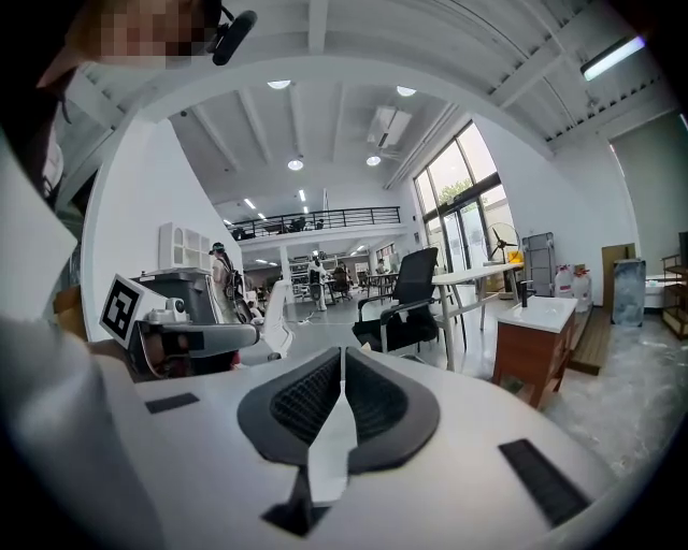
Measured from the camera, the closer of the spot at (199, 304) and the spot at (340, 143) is the spot at (199, 304).
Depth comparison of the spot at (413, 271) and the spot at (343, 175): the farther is the spot at (343, 175).
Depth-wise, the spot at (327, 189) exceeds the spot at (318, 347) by 4.13 meters.
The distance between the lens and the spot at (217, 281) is 1.94 meters.
